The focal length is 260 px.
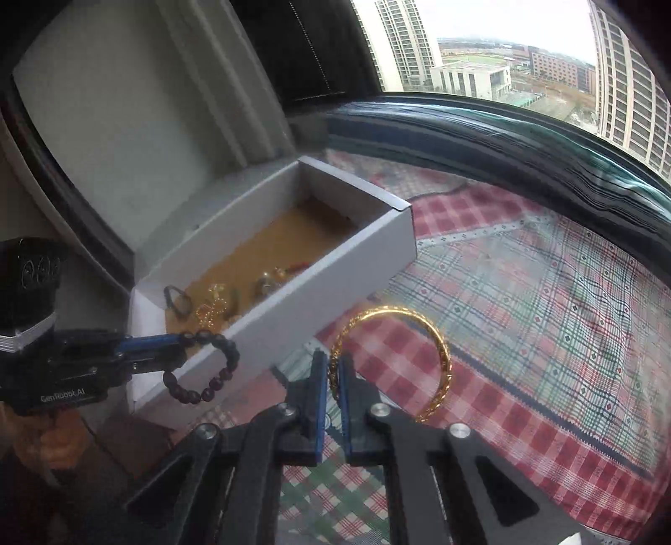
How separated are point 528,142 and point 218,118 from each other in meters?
0.94

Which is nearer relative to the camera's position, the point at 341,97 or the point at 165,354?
the point at 165,354

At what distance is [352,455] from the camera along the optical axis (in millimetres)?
64

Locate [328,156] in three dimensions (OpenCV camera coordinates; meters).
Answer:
(-0.006, -0.350, 0.613)

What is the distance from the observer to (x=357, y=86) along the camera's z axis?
58.9 cm

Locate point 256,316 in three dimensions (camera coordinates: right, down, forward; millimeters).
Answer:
(-83, 30, 282)

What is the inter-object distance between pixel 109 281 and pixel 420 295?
3.353 ft

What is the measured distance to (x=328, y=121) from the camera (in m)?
0.64

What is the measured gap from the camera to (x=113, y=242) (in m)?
0.77

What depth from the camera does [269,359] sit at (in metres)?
0.34

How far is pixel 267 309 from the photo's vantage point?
282 mm

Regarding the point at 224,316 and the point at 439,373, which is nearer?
the point at 439,373

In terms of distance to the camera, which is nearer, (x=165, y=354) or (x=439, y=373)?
(x=165, y=354)

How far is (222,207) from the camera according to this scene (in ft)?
2.44

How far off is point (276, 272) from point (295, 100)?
86.8 cm

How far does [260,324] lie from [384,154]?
51.5cm

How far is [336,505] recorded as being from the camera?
21.5 centimetres
